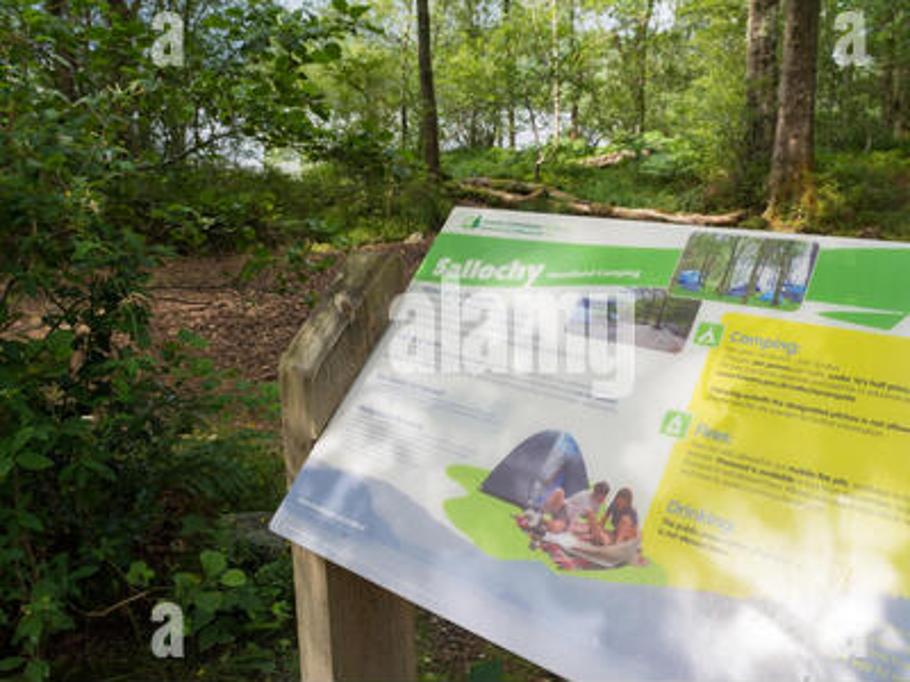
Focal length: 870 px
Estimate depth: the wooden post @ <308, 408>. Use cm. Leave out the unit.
109.6
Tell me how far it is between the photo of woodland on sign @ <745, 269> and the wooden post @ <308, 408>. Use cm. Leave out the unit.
55.5
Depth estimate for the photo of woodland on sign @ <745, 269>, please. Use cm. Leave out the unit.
92.2
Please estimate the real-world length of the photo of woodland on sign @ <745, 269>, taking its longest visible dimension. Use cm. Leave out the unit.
14.0
